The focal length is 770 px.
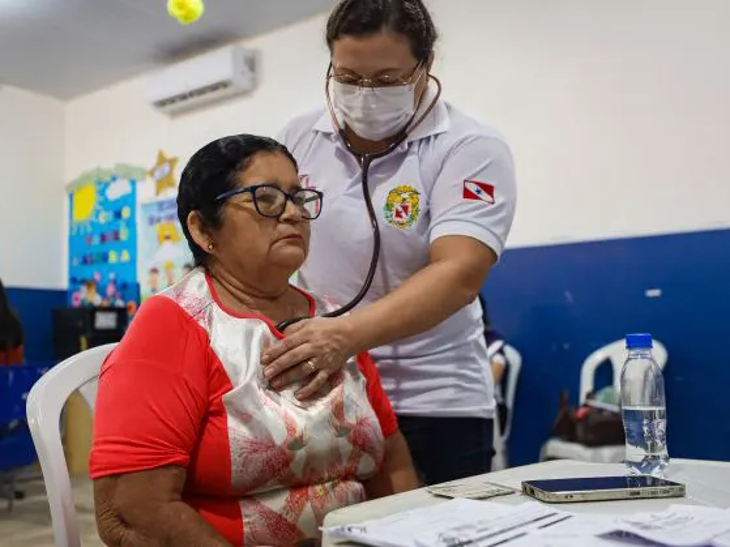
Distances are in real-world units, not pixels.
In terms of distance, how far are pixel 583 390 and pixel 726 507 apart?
2.41 meters

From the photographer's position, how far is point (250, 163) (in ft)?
3.88

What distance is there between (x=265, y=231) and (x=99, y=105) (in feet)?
15.8

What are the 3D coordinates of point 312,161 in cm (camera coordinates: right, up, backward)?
(-10, 21, -145)

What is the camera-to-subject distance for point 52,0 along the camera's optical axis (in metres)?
3.98

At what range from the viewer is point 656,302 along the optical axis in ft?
10.5

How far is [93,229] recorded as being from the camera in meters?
5.43

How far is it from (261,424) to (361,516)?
24 cm

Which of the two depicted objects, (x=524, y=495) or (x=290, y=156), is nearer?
(x=524, y=495)

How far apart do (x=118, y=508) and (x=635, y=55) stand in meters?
3.04

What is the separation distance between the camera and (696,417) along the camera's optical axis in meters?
3.12

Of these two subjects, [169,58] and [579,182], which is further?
[169,58]

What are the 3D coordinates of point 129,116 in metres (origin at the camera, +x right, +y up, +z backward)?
(-1.65, 1.10, -5.30)

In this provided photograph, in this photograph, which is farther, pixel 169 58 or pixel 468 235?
pixel 169 58

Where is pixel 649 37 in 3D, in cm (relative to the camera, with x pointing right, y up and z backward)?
(119, 99, -330)

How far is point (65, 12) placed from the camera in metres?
4.13

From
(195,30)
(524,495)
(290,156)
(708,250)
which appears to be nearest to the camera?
(524,495)

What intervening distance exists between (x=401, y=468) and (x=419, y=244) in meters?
0.39

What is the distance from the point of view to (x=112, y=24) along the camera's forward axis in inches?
170

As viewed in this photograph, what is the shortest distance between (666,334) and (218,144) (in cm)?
250

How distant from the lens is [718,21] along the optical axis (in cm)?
315

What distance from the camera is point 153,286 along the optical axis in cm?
502

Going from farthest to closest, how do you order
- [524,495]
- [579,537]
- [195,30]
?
[195,30], [524,495], [579,537]
